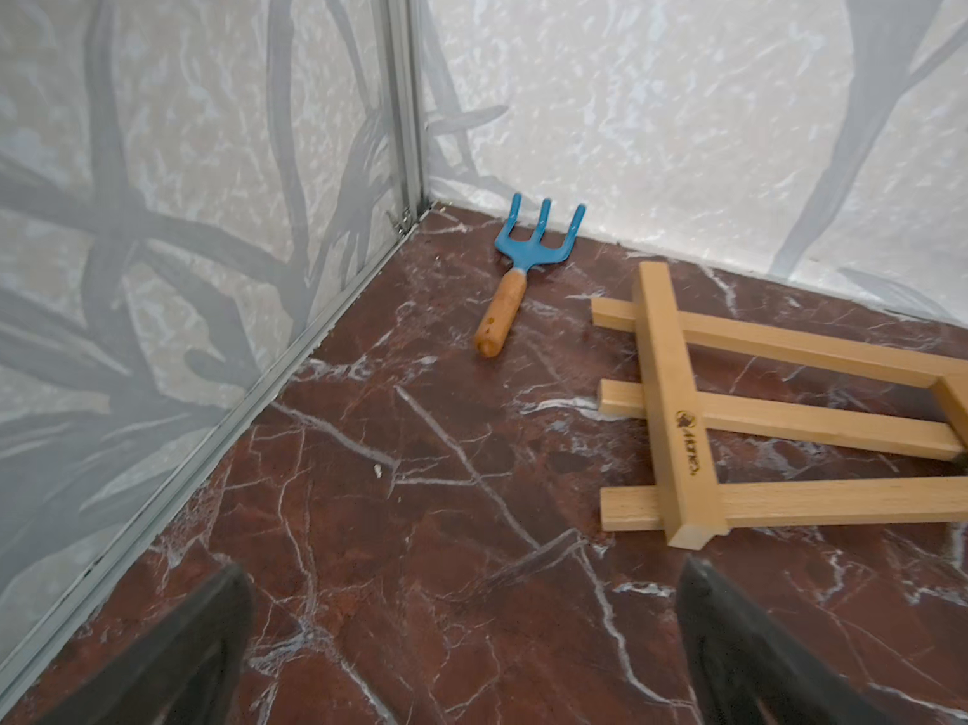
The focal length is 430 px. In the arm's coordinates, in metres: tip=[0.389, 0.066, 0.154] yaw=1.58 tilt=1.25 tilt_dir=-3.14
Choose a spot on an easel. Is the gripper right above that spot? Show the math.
Easel: at (694, 507)
Where the gripper would land: (458, 693)
Offset right in the picture ≈ 0.113 m
Offset up in the picture ≈ 0.059 m
Picture right, in the arm's axes = (cos(yaw), sin(yaw)) = (cos(1.58), sin(1.58)) = (-0.009, 1.000)
Picture up, in the arm's axes = (-sin(yaw), cos(yaw)) = (-1.000, -0.009)
Move = offset right · picture right + offset up · picture up = 0.113 · (-0.009, 1.000) + 0.059 · (-1.000, -0.009) = (-0.060, 0.112) m
Goal = tip + move = (0.389, 0.066) + (-0.060, 0.112) = (0.329, 0.178) m
Distance to move = √((-0.060)² + 0.112²) = 0.127 m
Lined up (within 0.02 m)? 0.127 ≥ 0.02, so no
